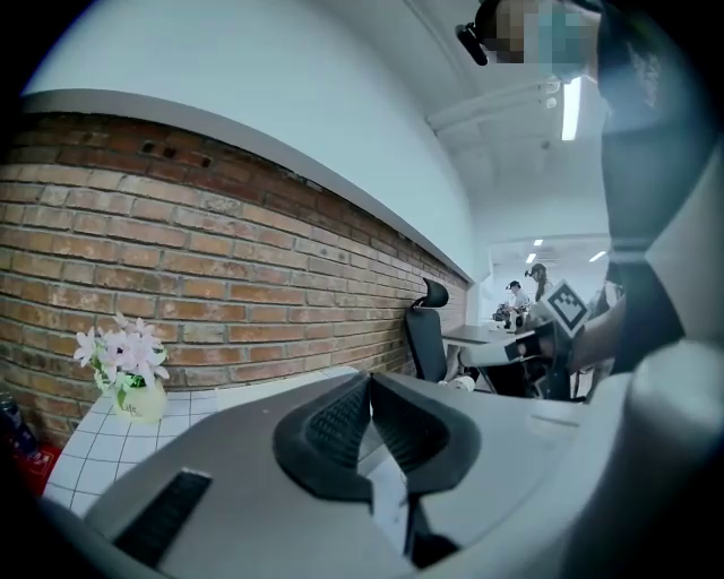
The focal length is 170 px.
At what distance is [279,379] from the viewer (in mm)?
489

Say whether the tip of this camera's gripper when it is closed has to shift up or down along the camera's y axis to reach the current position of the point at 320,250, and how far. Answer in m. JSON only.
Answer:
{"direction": "up", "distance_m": 0.197}

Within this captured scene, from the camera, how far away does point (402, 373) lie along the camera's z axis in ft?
3.371

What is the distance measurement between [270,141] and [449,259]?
1423mm

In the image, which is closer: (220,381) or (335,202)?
(220,381)

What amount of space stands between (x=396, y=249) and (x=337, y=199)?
0.460 meters

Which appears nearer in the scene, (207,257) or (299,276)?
(207,257)

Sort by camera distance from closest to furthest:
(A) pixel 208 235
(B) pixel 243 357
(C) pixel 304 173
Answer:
(A) pixel 208 235, (B) pixel 243 357, (C) pixel 304 173

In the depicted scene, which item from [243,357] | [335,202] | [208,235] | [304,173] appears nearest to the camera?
[208,235]

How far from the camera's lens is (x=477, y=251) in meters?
2.357

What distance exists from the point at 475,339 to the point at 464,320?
3.931ft

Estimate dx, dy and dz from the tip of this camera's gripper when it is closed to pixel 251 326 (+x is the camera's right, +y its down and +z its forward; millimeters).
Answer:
(-338, 55, 329)

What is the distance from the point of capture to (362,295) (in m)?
0.774

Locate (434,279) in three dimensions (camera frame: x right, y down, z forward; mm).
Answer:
(611, -80, 1431)

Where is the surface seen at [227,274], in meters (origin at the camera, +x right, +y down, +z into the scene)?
(-0.374, -0.040, 0.392)

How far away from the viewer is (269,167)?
1.486ft

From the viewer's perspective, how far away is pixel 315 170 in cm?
47.3

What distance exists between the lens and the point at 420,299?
1047 millimetres

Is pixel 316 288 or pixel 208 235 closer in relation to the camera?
pixel 208 235

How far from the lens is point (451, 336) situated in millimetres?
1409

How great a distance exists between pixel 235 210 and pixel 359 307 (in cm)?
58.5

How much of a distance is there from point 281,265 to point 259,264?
0.068 metres

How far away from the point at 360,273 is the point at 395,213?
1.043ft

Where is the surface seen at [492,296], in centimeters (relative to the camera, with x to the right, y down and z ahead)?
(297.2, 18.3, 344.2)

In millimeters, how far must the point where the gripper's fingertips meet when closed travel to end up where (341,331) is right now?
594

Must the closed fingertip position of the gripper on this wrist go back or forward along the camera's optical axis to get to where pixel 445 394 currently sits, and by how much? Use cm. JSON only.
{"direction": "back", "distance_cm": 3.4}

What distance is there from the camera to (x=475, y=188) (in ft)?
7.841
